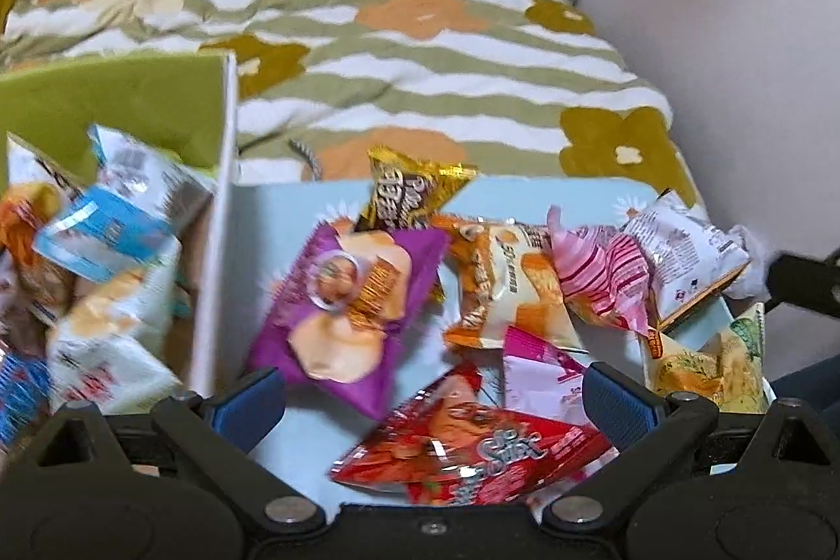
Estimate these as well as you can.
The direction the grey-white chip bag at (695, 257) must move sideways to be horizontally centred in the image is left.
If the robot picked up the box at (176, 102), it would carry it to the purple bag at (350, 293) by moving it to the right in the frame.
Considering only the image's vertical axis, the way the box at (176, 102) lies from the grey-white chip bag at (695, 257) is up.
Looking at the image, the purple bag at (350, 293) is positioned relative to the box at (176, 102) in this vertical direction: down.
